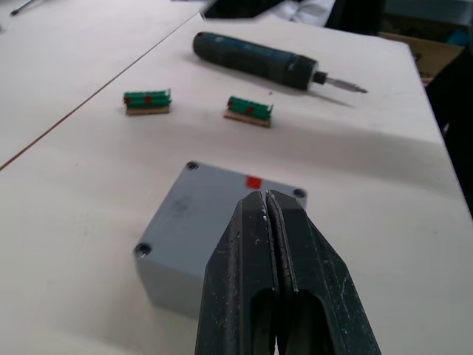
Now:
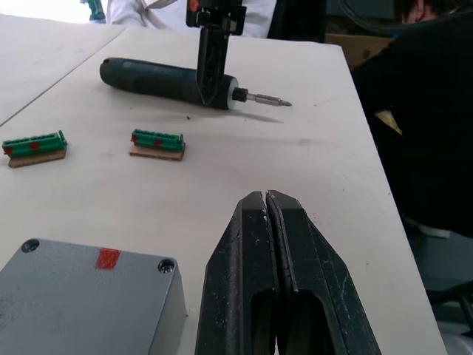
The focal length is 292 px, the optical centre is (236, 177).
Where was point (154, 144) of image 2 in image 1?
[246, 110]
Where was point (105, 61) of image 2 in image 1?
[198, 34]
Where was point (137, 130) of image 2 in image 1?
[232, 97]
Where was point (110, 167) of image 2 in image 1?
[209, 125]
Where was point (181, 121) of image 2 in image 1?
[264, 95]
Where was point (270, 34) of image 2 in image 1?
[327, 25]
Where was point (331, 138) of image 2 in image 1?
[400, 127]
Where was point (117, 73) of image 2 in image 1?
[209, 46]
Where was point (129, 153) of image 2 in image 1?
[224, 116]
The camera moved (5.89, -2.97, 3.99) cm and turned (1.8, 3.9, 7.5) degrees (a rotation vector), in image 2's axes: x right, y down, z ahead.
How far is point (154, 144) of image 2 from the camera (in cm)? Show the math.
In image 1: (246, 110)
Lens distortion: small
Corrected for the turn = (246, 110) rotated by (-1.8, -3.9, -7.5) degrees = (218, 120)
Disparity in x = 218 - 154 = 64 px
Pixels from centre = 218 - 236 = -18 px
Depth = (focal length * move right - pixels from centre * move ahead) / disparity = (292 * 5.89 - (-18) * 3.99) / 64 = (1719.88 - (-71.82)) / 64 = 1791.7 / 64 = 28.0 cm
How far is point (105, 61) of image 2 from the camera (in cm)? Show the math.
In image 1: (198, 34)
Lens distortion: small
Corrected for the turn = (198, 34) rotated by (-1.8, -3.9, -7.5) degrees = (161, 51)
Disparity in x = 161 - 105 = 56 px
Pixels from centre = 161 - 236 = -75 px
Depth = (focal length * move right - pixels from centre * move ahead) / disparity = (292 * 5.89 - (-75) * 3.99) / 56 = (1719.88 - (-299.25)) / 56 = 2019.13 / 56 = 36.1 cm
